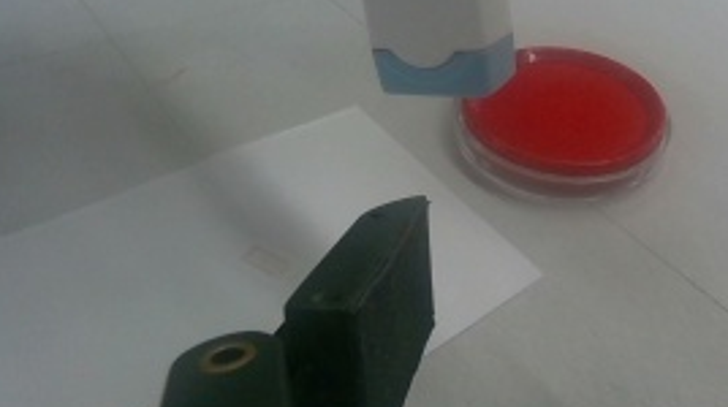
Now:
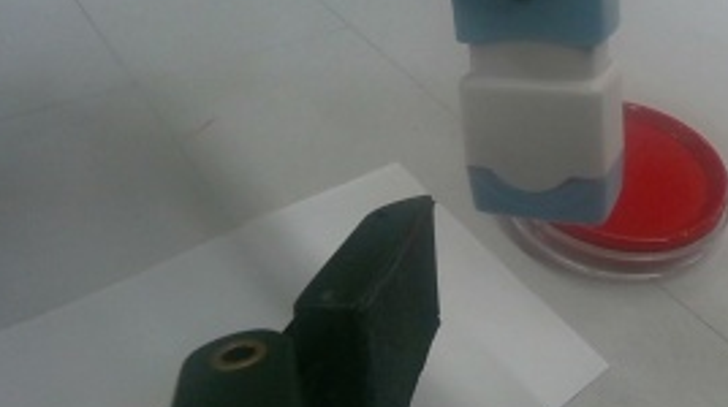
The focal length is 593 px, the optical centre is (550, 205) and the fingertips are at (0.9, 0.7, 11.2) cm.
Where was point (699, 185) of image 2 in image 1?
[637, 117]
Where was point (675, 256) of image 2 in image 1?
[611, 180]
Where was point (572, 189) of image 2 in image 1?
[459, 62]
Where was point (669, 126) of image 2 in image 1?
[614, 68]
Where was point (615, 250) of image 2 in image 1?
[553, 174]
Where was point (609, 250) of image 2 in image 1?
[548, 174]
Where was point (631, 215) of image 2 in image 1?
[568, 142]
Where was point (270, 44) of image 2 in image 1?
[242, 5]
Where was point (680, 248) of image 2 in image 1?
[616, 172]
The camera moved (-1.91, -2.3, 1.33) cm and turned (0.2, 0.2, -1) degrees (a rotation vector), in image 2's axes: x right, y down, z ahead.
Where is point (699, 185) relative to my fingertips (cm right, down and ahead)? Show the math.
Same point in image 1: (637, 117)
Lens distortion: small
Without the rotation = (637, 117) rotated by (-0.2, -0.2, 1) degrees = (636, 121)
Parallax in y = 121 - 185 = -64 px
Pixels from centre = 121 - 205 = -84 px
Depth = (focal length × move down - pixels from centre × move ahead) / parallax = (593 × (-2.3) - (-84) × 1.33) / (-64) = (-1363.9 - (-111.72)) / (-64) = -1252.18 / (-64) = 19.6 cm
Right of the camera = (x - centre x) × depth / focal length = (699 - 550) × 19.6 / 593 = 4.9 cm
Down from the camera = (y - centre y) × depth / focal length = (185 - 205) × 19.6 / 593 = -0.7 cm
Offset = (right, down, depth) - fingertips = (4.9, -0.7, 19.6) - (0.9, 0.7, 11.2) = (4.0, -1.4, 8.4) cm
Between the fingers? no
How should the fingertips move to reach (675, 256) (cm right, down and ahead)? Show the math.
Same point in image 1: (611, 180)
Lens distortion: small
Without the rotation = (611, 180) rotated by (-0.2, -0.2, 1) degrees = (609, 183)
Parallax in y = 183 - 256 = -73 px
Pixels from centre = 183 - 205 = -22 px
Depth = (focal length × move down - pixels from centre × move ahead) / parallax = (593 × (-2.3) - (-22) × 1.33) / (-73) = (-1363.9 - (-29.26)) / (-73) = -1334.64 / (-73) = 18.3 cm
Right of the camera = (x - centre x) × depth / focal length = (675 - 550) × 18.3 / 593 = 3.9 cm
Down from the camera = (y - centre y) × depth / focal length = (256 - 205) × 18.3 / 593 = 1.6 cm
Offset = (right, down, depth) - fingertips = (3.9, 1.6, 18.3) - (0.9, 0.7, 11.2) = (3.0, 0.9, 7.1) cm
Between the fingers? no
